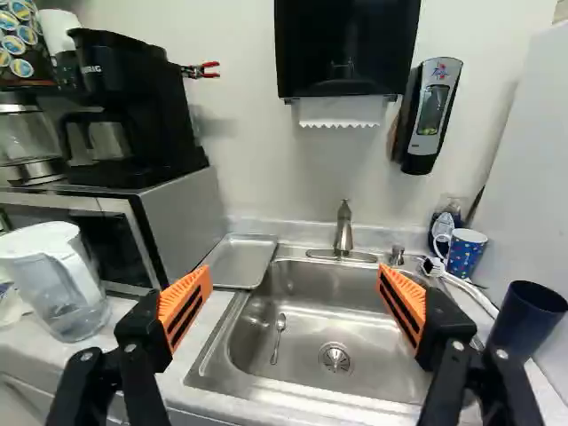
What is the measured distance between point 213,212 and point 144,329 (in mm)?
731

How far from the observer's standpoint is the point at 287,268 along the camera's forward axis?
78.8 centimetres

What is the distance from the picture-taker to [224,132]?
77.3 cm

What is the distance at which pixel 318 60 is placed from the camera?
45.5 cm

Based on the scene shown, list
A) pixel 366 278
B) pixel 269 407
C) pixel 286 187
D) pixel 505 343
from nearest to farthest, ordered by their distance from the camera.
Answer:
pixel 269 407
pixel 505 343
pixel 366 278
pixel 286 187

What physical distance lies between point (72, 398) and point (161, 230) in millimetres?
527

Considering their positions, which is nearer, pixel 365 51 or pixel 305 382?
pixel 365 51

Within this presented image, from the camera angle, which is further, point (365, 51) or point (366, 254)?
point (366, 254)

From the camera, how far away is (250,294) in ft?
2.070

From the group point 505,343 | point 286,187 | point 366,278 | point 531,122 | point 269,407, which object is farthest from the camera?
point 286,187

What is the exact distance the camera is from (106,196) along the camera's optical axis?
1.534 feet

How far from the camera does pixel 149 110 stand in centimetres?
53.3

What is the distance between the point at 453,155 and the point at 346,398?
740mm

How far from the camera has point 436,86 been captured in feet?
1.761

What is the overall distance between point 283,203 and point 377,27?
0.584 m

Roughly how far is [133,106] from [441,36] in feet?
2.686

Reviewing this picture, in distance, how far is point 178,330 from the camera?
134mm

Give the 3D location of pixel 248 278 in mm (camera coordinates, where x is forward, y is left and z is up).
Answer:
(684, 140, -180)

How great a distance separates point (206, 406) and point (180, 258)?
1.233 feet

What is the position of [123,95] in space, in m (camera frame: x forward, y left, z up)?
(0.466, 0.378, 0.285)

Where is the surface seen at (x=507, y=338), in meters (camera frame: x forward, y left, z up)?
(0.408, -0.427, -0.230)

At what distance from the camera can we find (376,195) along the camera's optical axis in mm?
781

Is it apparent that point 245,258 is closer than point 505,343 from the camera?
No
